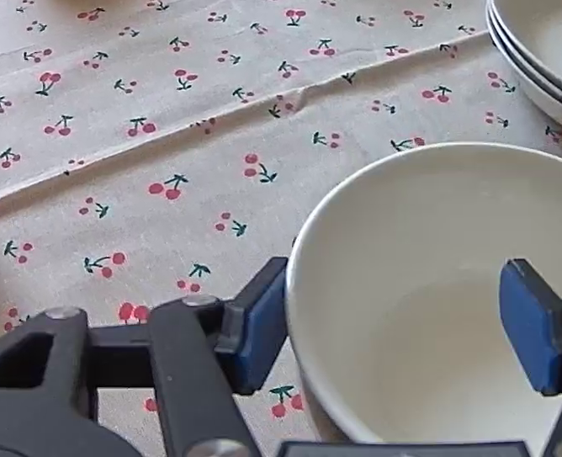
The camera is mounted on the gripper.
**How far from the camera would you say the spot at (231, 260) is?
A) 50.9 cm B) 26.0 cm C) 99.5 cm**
B)

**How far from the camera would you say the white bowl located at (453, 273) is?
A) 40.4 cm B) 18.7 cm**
B)

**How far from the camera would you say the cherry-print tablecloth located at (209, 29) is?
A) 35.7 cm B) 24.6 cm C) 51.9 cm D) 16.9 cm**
A)

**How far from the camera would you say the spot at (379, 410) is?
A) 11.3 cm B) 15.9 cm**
B)

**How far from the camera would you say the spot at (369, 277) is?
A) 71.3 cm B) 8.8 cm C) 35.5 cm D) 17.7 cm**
D)

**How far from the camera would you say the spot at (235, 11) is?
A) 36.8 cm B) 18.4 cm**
A)

